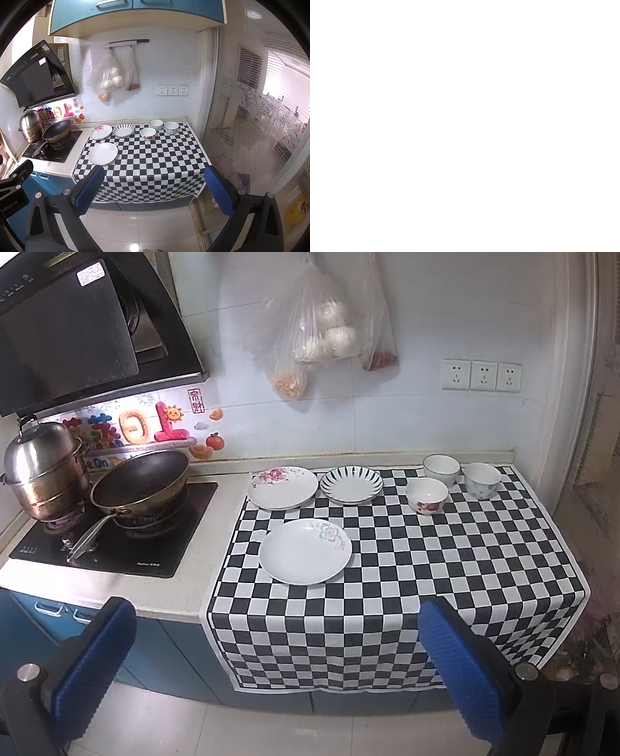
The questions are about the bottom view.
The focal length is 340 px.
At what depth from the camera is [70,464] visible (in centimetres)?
90.5

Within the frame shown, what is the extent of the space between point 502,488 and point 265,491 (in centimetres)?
75.0

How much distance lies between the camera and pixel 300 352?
2.533 ft

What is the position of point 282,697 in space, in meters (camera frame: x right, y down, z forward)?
(-0.077, 0.639, 1.003)

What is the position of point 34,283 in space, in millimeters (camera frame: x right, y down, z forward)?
(-632, -526, 477)

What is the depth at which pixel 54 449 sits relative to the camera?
84.7cm

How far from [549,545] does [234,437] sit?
39.51 inches

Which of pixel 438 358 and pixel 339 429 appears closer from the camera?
pixel 438 358

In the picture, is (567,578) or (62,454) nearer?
(567,578)

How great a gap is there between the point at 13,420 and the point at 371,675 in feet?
4.959

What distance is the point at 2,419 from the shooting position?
86.7cm

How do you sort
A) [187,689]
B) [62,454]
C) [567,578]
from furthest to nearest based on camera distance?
1. [187,689]
2. [62,454]
3. [567,578]

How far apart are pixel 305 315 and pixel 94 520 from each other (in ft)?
3.021

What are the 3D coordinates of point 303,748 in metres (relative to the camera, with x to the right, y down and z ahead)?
(-0.002, 0.932, 1.066)

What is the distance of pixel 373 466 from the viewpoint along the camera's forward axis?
43.03 inches

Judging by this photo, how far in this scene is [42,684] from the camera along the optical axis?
0.060 meters

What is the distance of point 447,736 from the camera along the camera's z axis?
40.74 inches

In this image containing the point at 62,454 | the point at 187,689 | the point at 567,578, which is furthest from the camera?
the point at 187,689

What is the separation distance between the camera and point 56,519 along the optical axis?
0.926 m

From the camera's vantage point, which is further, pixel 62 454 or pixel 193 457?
pixel 193 457

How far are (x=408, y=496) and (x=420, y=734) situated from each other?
3.080 feet

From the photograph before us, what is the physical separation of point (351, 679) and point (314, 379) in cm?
82.9

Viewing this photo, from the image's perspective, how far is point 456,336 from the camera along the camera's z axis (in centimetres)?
82.9
